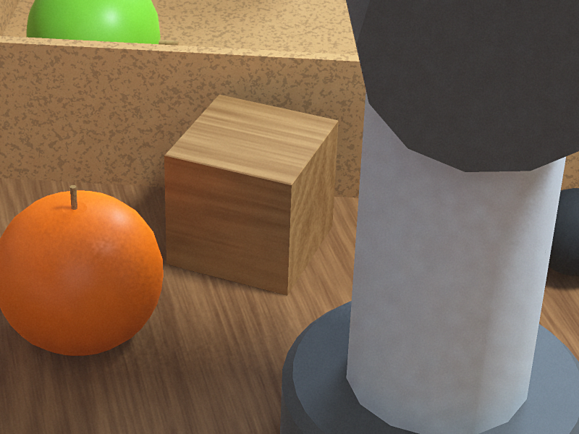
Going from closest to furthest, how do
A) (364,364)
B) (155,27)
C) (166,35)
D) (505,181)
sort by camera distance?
(505,181)
(364,364)
(155,27)
(166,35)

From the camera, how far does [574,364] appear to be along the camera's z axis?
54.5 cm

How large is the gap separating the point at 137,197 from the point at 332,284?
115 millimetres

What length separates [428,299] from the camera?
0.478 m

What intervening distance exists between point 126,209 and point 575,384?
0.628 ft

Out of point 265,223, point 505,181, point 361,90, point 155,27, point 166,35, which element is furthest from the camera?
point 166,35

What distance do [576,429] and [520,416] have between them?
0.020 meters

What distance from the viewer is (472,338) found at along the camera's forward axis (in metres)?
0.485

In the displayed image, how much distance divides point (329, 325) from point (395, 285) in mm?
84

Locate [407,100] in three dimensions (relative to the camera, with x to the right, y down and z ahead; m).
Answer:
(0.034, -0.034, 0.414)

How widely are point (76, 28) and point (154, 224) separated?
0.363ft

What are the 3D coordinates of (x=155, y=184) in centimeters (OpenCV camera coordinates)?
(-6.6, -1.6, 70.3)

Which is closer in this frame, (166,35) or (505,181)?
(505,181)

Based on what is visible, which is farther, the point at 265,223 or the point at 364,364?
the point at 265,223

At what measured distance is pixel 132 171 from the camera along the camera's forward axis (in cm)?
70.0

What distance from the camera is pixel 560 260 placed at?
634mm

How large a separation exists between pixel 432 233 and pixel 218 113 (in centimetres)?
20.8

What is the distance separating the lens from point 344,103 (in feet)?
2.205

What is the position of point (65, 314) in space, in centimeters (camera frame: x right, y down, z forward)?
(-8.7, 3.8, 55.8)

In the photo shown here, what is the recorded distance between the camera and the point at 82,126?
2.255ft

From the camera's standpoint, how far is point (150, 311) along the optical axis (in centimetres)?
58.3

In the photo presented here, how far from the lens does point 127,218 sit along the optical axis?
1.889 ft
